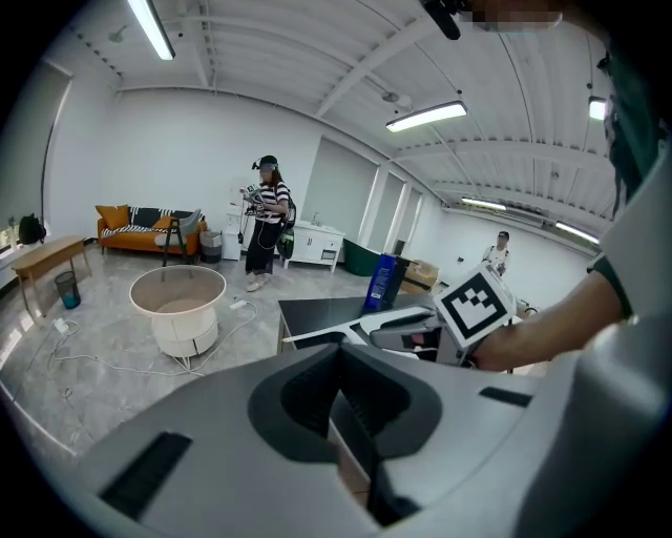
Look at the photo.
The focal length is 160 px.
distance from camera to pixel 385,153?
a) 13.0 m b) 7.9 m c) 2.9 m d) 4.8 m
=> c) 2.9 m
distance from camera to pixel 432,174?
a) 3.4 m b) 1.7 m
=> a) 3.4 m
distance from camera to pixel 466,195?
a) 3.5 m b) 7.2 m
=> a) 3.5 m
